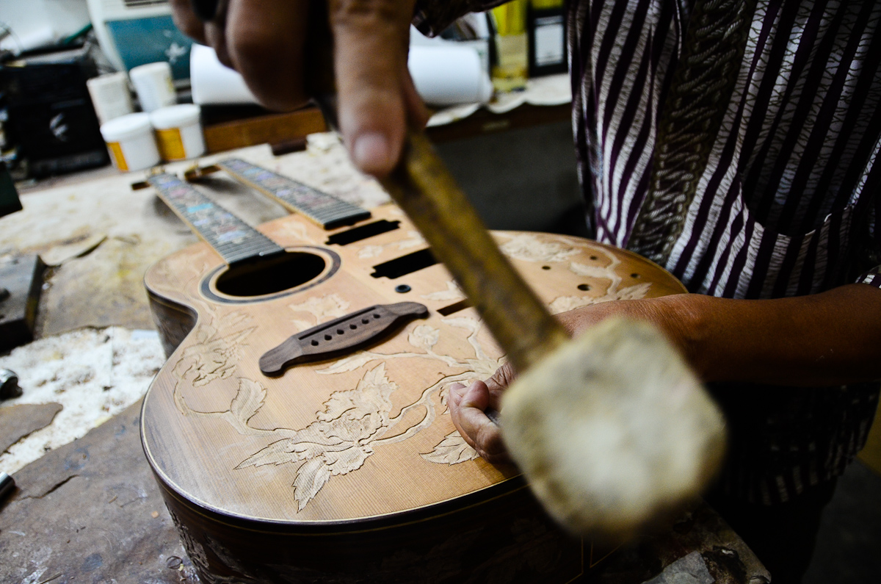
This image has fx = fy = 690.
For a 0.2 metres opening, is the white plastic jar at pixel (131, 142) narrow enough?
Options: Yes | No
Yes
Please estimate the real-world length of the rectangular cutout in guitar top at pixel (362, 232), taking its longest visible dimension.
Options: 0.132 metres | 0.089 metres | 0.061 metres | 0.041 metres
0.089 metres
